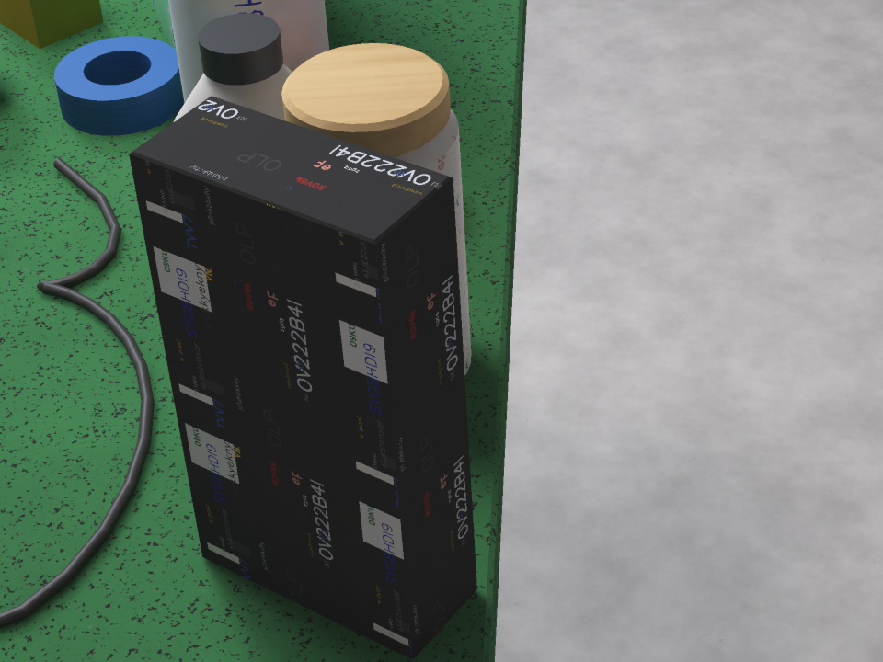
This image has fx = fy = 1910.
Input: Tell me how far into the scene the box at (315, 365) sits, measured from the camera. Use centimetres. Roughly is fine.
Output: 57
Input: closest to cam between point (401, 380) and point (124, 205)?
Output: point (401, 380)
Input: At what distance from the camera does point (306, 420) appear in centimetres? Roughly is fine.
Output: 58
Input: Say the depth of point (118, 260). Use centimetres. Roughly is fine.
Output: 81
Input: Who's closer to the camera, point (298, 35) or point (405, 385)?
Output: point (405, 385)
